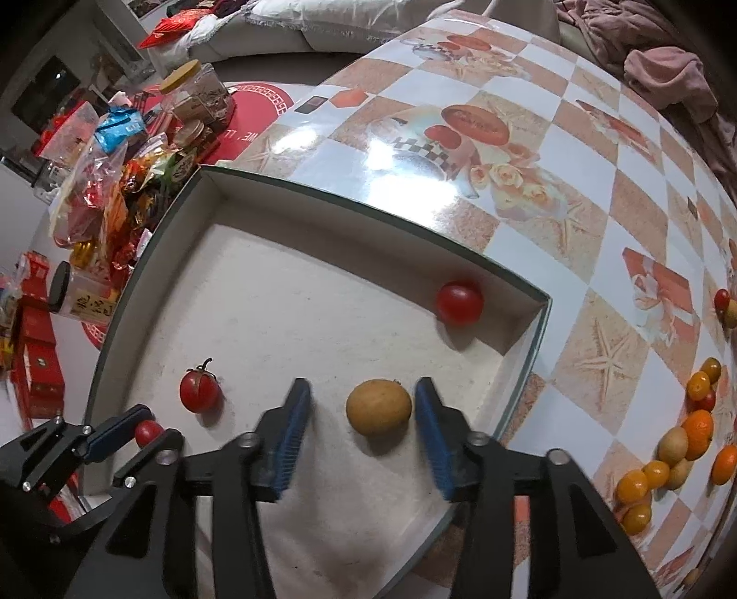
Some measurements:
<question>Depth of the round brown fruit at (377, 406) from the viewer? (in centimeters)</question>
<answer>10.5</answer>
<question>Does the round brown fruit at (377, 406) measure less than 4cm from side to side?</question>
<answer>Yes.</answer>
